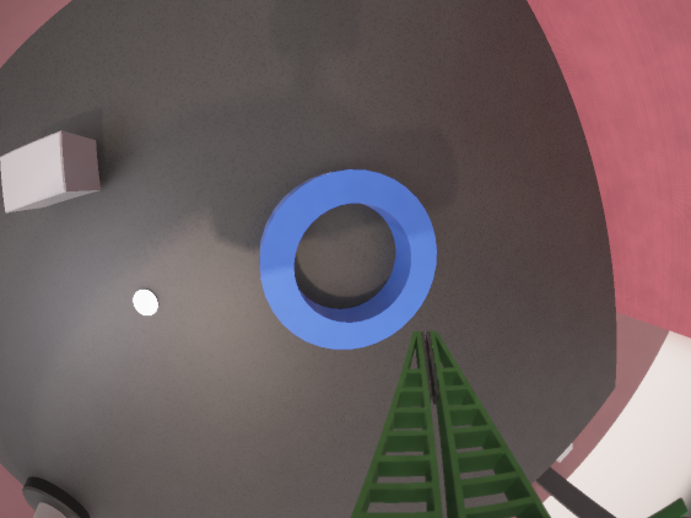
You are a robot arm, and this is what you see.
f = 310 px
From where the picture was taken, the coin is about 16.4 cm away.
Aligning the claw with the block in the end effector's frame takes 18.8 cm left and 7.8 cm up.
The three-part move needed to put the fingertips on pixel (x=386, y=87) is 1.7 cm left, 10.1 cm up and 13.2 cm forward.
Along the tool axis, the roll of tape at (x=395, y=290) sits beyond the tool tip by 8.1 cm.
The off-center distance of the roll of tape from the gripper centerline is 0.9 cm left.
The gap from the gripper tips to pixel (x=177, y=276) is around 15.5 cm.
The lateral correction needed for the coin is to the left.
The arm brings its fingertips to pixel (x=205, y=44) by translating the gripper 13.3 cm left, 13.7 cm up and 9.1 cm forward.
